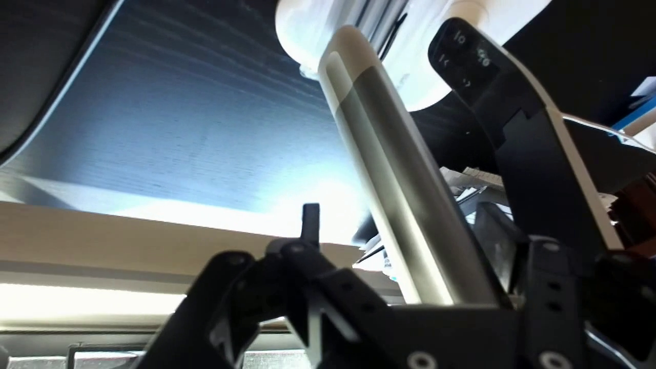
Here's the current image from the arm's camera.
The range from the camera to the spot at [74, 89] is 305 millimetres.
The camera depth at the spot at [325, 209] is 503 millimetres.
The distance from the camera to the spot at [208, 25] comes out to 277 millimetres.
Seen from the camera, the spot at [74, 270] lies at a depth of 490 millimetres.
The camera is separated from the spot at [542, 244] by 124 millimetres.
The straight-line distance between the spot at [261, 142] and the spot at [325, 209] is 156 millimetres.
